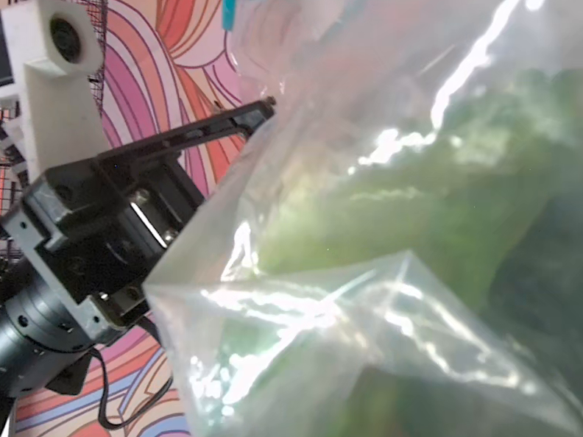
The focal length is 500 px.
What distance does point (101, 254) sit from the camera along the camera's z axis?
239 mm

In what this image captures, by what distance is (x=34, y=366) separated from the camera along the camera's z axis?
28.9cm

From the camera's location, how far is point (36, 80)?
251 mm

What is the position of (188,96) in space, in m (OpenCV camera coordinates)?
(-0.150, -0.175, 0.790)

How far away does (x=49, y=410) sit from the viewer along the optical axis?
29.10 inches

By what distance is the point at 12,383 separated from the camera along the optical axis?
0.974 ft

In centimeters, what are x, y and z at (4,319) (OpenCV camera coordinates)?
(-14.0, 4.7, 27.7)

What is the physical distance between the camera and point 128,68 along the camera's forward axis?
2.555 ft

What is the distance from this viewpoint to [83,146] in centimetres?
26.7

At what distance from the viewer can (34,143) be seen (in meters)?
0.249

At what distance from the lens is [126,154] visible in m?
0.241

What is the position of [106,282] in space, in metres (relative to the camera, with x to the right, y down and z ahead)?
(-0.079, 0.026, 0.237)
